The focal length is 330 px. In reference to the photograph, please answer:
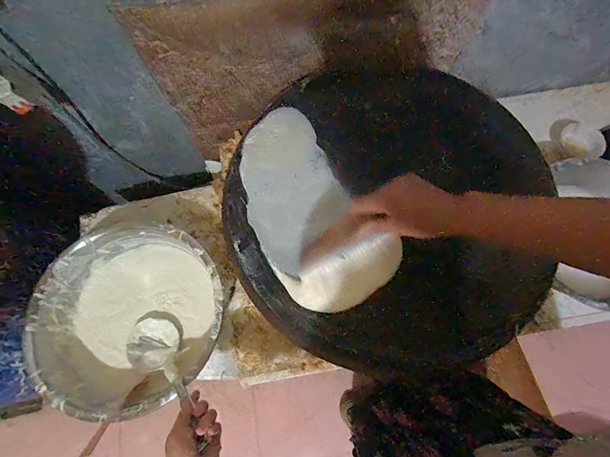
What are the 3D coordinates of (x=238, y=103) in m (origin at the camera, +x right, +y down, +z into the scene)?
(-0.158, -0.296, 0.793)

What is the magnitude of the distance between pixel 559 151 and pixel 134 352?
45.79 inches

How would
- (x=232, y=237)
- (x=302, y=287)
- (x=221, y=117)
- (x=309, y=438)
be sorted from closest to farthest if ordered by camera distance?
(x=302, y=287) → (x=232, y=237) → (x=221, y=117) → (x=309, y=438)

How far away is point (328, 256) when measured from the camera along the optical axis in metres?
0.476

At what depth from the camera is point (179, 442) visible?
1.563ft

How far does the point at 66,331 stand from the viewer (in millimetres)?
720

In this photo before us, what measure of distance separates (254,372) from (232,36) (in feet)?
2.311

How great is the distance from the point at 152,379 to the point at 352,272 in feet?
1.619

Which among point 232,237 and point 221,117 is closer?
point 232,237

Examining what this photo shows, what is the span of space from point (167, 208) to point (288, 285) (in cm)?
49.4

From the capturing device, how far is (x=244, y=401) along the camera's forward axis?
1.211 m

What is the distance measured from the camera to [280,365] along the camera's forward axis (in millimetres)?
729

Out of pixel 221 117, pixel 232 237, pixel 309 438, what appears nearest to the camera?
pixel 232 237

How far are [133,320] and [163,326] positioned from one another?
3.90 inches

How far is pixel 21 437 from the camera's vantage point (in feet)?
4.400

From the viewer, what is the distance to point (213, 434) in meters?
0.488

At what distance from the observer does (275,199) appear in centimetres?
54.2

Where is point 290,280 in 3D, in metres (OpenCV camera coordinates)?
(-0.022, 0.079, 0.488)

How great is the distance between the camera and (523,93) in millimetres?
878

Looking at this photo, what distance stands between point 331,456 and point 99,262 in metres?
1.053

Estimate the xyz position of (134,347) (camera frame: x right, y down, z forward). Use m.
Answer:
(-0.369, 0.259, 0.710)

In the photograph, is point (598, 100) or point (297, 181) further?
point (598, 100)

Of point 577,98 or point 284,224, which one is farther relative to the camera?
point 577,98
